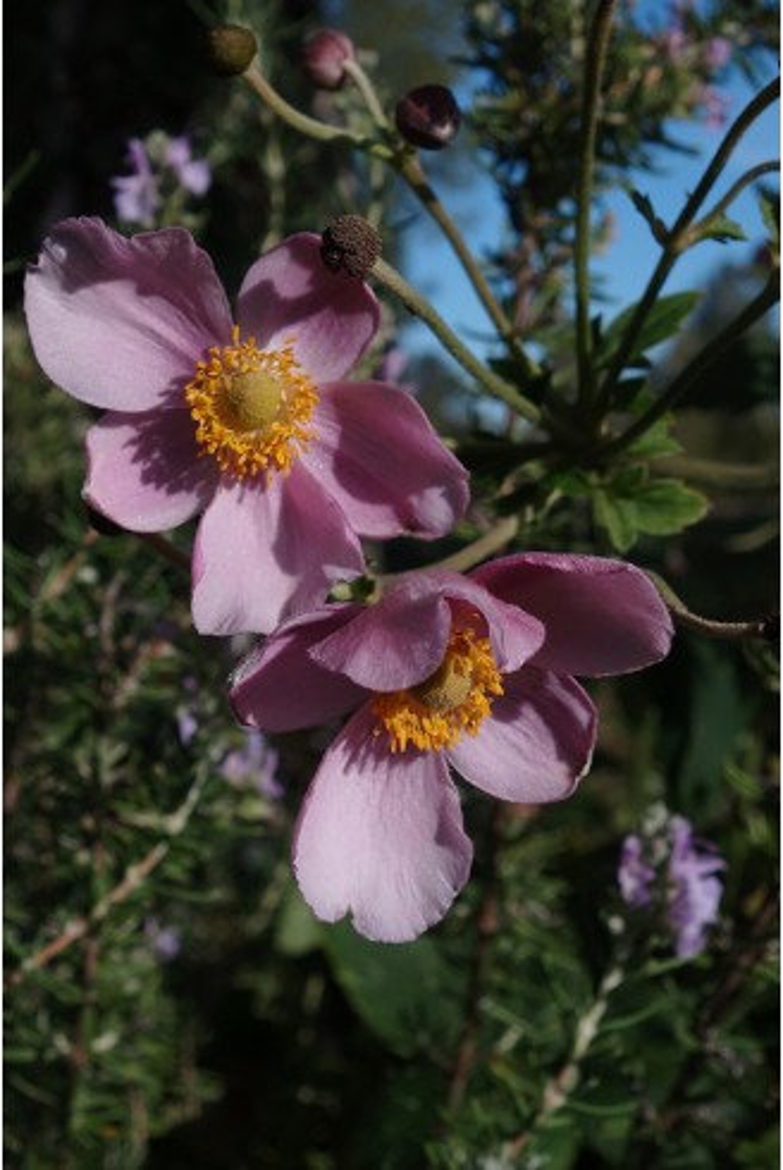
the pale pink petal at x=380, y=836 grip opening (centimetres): 2
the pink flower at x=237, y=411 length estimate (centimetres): 6
